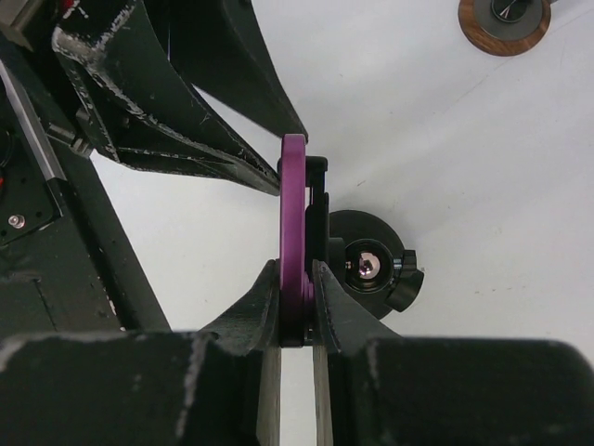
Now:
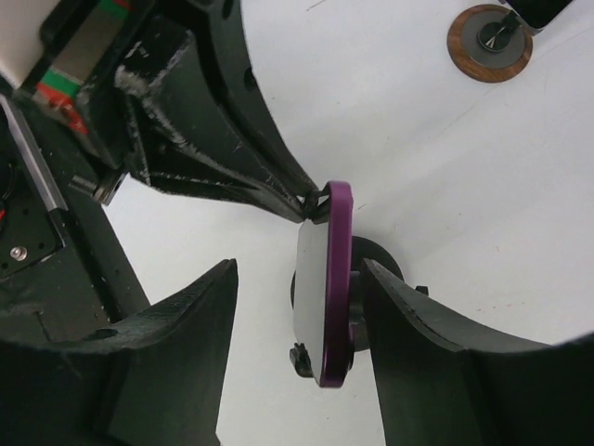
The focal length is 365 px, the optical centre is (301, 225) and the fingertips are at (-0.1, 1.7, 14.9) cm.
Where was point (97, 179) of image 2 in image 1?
[75, 129]
